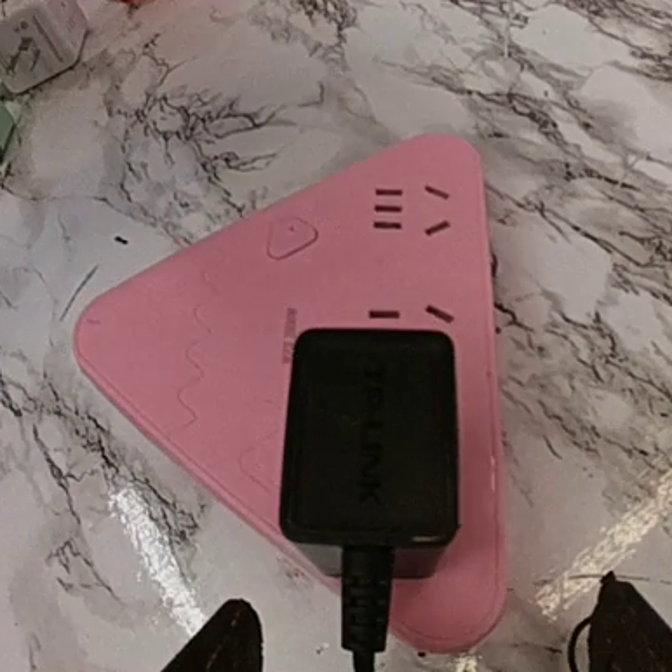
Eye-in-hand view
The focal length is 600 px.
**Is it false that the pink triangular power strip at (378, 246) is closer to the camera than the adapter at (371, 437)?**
yes

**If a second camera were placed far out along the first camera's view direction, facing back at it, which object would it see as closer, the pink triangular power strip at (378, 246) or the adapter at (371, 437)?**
the pink triangular power strip

